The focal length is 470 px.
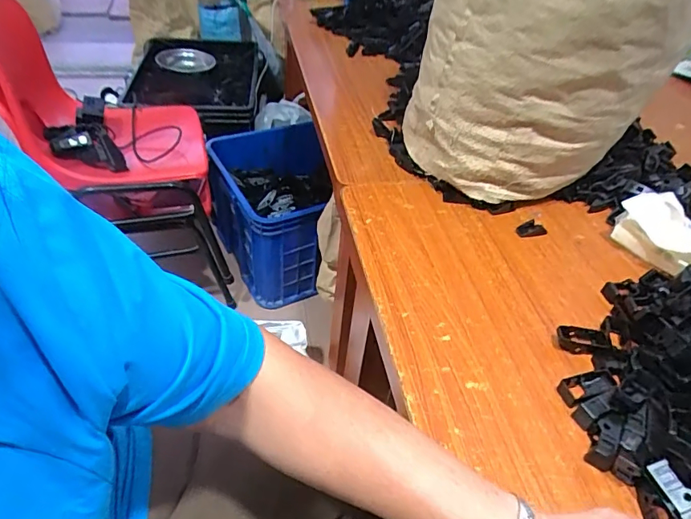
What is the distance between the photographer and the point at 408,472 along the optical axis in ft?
1.01

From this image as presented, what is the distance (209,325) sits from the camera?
0.29 metres

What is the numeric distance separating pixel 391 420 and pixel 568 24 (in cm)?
44.5

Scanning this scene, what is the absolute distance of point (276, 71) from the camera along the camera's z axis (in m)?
1.79

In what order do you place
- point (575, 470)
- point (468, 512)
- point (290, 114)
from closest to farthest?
point (468, 512), point (575, 470), point (290, 114)

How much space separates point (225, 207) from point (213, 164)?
0.386 ft

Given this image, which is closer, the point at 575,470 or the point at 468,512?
the point at 468,512

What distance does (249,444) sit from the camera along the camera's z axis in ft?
1.06

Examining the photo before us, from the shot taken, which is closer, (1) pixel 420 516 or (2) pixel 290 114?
(1) pixel 420 516

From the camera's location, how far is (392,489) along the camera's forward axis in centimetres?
30.5

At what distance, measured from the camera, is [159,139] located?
43.82 inches

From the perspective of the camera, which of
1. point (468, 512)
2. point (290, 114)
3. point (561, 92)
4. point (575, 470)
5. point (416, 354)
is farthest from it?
point (290, 114)

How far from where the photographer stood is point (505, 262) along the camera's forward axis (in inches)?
22.70

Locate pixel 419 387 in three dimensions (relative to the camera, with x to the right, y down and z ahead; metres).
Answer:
(0.069, 0.120, 0.438)

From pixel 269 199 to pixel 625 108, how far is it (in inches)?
35.39

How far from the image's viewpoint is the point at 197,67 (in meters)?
1.63

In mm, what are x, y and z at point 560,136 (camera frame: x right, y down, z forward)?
(266, -153, 579)

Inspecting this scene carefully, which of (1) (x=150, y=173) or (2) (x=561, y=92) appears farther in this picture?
(1) (x=150, y=173)

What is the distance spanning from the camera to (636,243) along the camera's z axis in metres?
0.60

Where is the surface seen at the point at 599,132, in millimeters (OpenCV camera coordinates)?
(320, -160, 592)

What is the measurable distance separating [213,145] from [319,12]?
485mm

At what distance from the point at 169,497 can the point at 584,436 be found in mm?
379

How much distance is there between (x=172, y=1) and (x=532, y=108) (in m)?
1.69
